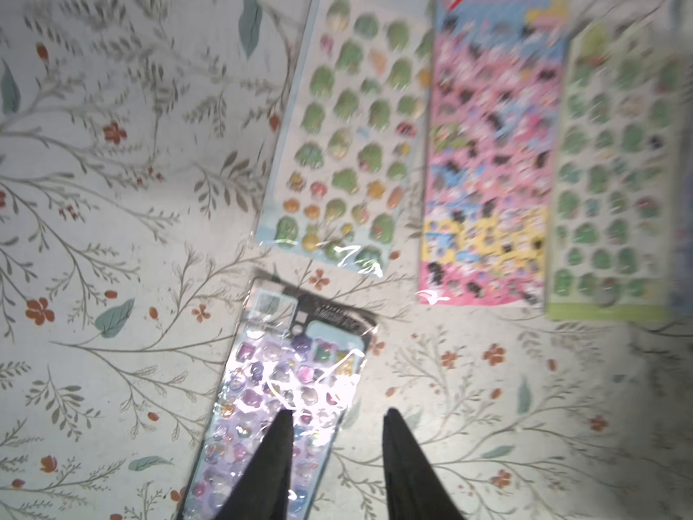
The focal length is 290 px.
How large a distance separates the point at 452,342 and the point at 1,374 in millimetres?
322

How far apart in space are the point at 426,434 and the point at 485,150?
0.665 feet

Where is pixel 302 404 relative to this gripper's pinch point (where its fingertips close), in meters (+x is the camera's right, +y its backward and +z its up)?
(-0.029, -0.120, -0.049)

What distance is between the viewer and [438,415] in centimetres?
22.5

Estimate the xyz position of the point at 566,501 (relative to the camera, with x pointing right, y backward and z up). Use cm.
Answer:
(17.6, -24.1, -18.1)

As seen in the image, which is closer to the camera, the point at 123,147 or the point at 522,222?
the point at 123,147

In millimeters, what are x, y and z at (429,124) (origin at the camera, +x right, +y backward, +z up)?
(58, -209, 90)

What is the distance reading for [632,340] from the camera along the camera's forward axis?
23.6cm

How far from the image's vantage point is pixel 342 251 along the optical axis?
0.207 m

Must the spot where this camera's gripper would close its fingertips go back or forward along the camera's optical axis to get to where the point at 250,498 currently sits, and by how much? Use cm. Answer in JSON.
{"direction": "back", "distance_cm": 3.4}

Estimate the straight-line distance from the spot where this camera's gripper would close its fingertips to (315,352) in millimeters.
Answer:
120

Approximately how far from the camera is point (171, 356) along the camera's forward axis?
0.204m

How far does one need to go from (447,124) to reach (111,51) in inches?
9.07

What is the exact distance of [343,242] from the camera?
20.8 centimetres

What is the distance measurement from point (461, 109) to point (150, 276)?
24.5cm

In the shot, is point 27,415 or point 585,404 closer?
point 27,415

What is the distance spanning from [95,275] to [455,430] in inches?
11.11

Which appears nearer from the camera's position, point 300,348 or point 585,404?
point 300,348

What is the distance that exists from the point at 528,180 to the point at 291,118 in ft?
0.574

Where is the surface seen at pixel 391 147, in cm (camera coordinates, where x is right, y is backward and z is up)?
(3.1, -20.7, 7.4)

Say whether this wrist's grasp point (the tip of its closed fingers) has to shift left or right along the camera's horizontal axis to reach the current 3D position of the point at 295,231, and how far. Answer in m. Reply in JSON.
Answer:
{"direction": "left", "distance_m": 0.032}

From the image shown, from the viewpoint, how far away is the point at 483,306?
0.730 ft

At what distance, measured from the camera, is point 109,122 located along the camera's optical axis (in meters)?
0.188

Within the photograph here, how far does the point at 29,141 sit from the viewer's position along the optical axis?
7.26 inches

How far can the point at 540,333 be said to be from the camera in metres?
0.229
